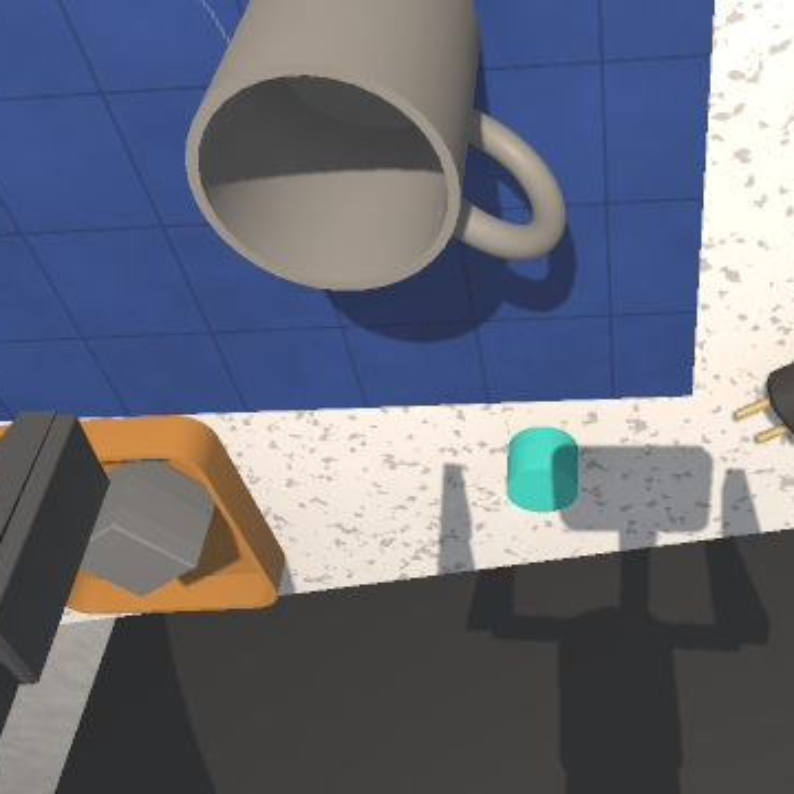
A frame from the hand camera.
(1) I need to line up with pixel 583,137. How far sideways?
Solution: Right by 2cm.
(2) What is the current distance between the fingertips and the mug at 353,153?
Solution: 21cm.
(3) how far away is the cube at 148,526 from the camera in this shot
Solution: 43cm.
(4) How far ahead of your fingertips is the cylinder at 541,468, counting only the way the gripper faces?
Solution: 18cm.
